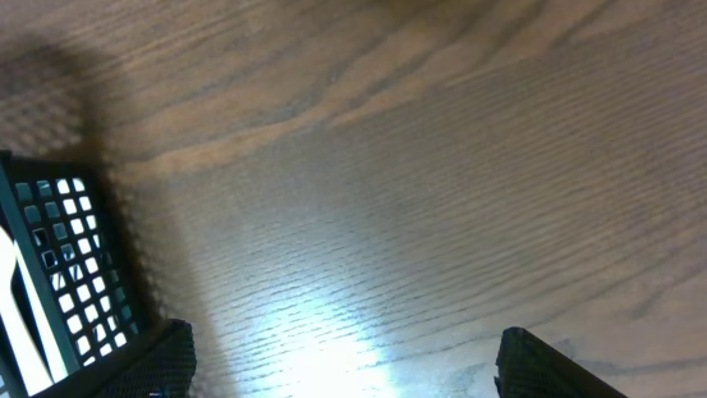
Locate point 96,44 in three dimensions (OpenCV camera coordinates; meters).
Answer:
(-0.164, -0.099, 0.260)

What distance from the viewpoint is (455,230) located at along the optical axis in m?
0.267

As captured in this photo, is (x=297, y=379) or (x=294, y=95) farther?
(x=297, y=379)

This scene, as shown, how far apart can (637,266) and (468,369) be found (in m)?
0.126

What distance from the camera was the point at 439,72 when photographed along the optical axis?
0.254 m

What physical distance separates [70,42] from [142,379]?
270 mm

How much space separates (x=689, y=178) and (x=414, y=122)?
0.171 m

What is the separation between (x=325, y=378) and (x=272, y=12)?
0.242 metres

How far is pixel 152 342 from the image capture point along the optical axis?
0.082 metres

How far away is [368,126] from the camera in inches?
10.24

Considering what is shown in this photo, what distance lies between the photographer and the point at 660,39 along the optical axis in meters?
0.247

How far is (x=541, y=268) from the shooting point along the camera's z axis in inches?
10.53

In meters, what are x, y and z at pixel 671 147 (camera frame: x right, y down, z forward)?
(0.193, -0.031, 0.254)

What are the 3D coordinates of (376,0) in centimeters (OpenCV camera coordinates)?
(1.4, -11.9, 25.0)

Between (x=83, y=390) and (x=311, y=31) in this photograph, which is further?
(x=311, y=31)

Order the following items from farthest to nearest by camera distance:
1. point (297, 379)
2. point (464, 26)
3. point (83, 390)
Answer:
point (297, 379), point (464, 26), point (83, 390)

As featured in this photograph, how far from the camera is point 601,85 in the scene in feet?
0.825

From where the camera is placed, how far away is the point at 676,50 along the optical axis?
24.7 centimetres

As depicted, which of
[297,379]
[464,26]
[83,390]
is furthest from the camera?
[297,379]

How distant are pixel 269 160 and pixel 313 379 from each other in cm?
15.3

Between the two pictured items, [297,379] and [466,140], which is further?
[297,379]

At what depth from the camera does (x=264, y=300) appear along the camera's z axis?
27.8 cm

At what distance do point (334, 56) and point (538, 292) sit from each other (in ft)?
0.650
